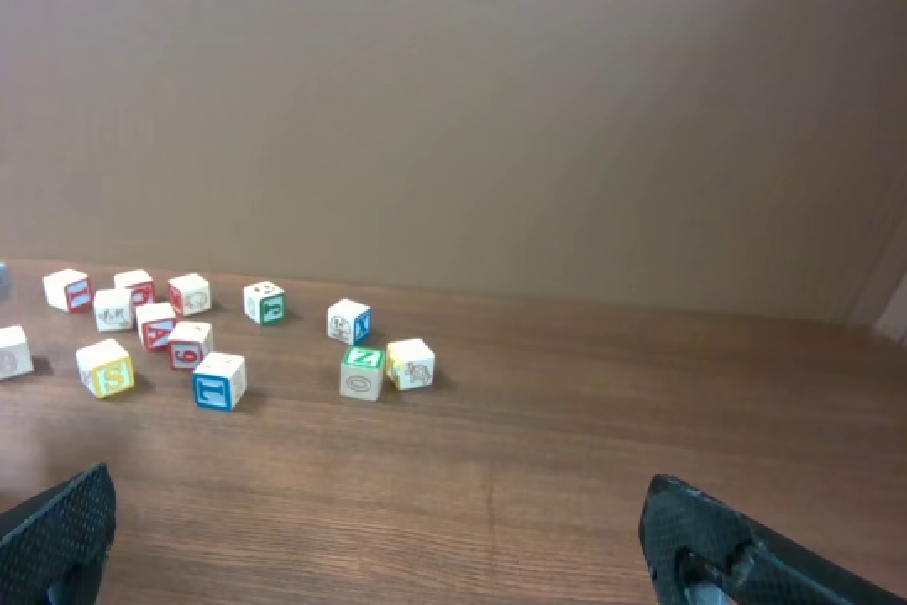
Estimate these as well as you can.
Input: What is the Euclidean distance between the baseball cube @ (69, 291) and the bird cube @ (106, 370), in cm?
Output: 16.8 centimetres.
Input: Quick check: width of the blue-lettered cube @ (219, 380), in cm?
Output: 3.9 centimetres.
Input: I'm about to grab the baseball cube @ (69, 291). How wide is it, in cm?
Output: 4.4 centimetres.
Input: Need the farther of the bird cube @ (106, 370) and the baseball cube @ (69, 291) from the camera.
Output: The baseball cube.
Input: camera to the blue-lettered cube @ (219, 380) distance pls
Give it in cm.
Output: 40.4 centimetres.
